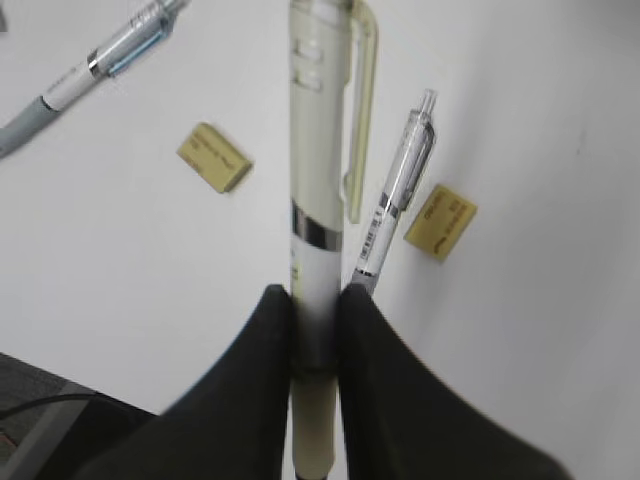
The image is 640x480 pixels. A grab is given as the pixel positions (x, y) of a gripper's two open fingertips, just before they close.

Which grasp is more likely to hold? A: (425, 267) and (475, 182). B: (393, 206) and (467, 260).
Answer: A

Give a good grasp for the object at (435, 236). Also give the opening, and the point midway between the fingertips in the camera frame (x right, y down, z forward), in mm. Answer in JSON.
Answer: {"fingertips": [[404, 272], [475, 166]], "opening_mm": 62, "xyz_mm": [58, 0, 243]}

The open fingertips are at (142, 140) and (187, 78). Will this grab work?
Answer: No

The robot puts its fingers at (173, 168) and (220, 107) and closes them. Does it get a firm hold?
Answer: Yes

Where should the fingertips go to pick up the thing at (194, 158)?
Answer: [[191, 188], [245, 126]]

